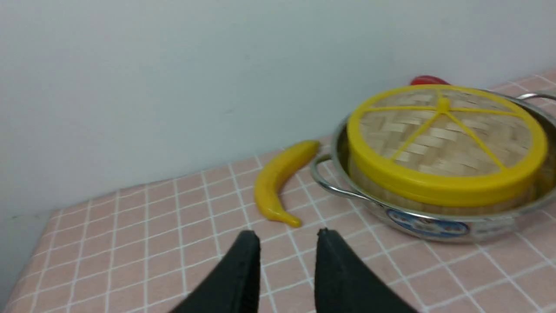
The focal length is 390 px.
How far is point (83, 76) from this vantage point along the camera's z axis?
1.771ft

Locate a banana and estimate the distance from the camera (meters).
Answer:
[278,182], 0.566 meters

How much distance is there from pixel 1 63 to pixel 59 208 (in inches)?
9.77

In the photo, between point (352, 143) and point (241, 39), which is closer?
point (352, 143)

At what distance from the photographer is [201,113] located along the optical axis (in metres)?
0.607

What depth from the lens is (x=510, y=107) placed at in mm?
468

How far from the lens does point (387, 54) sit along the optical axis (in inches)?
24.48

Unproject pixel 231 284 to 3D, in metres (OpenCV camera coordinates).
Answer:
(-0.010, 0.026, 0.084)

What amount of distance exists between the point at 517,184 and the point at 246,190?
35.0 cm

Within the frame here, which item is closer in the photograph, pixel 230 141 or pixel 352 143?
pixel 352 143

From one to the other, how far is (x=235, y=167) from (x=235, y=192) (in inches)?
2.58

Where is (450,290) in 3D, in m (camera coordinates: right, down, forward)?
(0.173, 0.131, 0.400)

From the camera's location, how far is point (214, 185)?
616mm

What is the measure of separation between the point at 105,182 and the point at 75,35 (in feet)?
0.784

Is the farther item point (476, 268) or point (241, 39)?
point (241, 39)

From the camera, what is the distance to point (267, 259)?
1.561ft

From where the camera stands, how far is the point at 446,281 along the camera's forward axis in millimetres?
408

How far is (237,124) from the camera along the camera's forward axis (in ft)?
2.072
